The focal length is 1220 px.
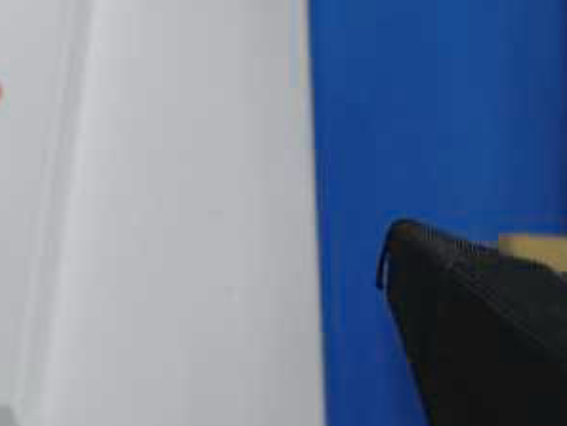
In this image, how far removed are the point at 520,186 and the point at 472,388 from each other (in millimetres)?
260

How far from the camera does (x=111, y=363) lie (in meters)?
0.349

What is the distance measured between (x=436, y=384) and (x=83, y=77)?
11.15 inches

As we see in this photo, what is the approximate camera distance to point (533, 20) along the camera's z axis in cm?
43.7

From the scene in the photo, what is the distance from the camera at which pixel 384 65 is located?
16.53 inches

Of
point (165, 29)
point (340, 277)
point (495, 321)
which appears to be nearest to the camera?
point (495, 321)

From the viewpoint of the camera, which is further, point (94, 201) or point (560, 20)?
point (560, 20)

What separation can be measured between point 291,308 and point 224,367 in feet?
0.092

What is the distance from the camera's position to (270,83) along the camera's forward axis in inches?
16.24

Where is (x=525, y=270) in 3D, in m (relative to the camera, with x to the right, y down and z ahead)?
(0.027, 0.006, 0.137)

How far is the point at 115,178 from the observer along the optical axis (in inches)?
15.24

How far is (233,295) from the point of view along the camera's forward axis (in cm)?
36.4

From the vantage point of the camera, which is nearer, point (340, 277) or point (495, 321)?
point (495, 321)

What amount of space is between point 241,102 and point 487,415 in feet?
0.907

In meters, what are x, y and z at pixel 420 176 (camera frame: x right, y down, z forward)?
(0.044, -0.012, 0.394)

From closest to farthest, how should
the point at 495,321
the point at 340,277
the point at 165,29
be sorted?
the point at 495,321
the point at 340,277
the point at 165,29

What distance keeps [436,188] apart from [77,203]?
114mm

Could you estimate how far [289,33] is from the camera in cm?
42.6

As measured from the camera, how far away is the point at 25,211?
0.358 metres

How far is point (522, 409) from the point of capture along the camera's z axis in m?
0.117

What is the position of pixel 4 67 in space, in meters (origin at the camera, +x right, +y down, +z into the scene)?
(-0.090, -0.047, 0.388)

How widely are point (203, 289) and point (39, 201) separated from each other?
0.056 metres
